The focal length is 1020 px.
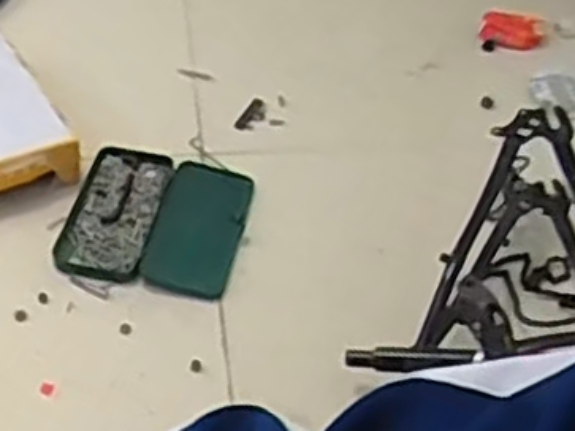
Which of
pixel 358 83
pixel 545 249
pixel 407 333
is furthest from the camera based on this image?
pixel 358 83

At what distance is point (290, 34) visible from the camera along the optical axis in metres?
1.779

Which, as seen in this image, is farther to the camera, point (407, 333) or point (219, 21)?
point (219, 21)

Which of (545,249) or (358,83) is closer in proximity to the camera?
(545,249)

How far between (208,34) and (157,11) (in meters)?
0.113

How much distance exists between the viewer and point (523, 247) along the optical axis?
4.829 ft

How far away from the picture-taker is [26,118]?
157.2 cm

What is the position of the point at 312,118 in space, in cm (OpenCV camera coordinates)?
(3.9, -15.5, 164.9)

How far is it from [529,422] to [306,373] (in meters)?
0.998

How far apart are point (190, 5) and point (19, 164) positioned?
47.1 cm

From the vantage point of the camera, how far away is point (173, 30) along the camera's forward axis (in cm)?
173.1

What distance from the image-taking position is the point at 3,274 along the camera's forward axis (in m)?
1.375

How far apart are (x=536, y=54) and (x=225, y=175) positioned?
64.0 cm

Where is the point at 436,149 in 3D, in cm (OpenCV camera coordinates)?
(21.3, -9.4, 150.0)

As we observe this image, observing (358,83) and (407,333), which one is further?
(358,83)

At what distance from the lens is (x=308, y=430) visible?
1277mm

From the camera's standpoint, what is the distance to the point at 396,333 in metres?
1.304

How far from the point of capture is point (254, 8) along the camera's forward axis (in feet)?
5.894

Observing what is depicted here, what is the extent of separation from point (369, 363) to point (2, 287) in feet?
1.666

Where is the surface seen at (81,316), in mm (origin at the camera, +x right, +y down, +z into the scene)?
(-273, 133, 1332)

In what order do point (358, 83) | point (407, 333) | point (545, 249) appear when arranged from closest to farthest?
point (407, 333) < point (545, 249) < point (358, 83)

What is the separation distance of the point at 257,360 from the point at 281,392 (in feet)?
0.172

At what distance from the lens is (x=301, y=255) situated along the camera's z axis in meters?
1.425
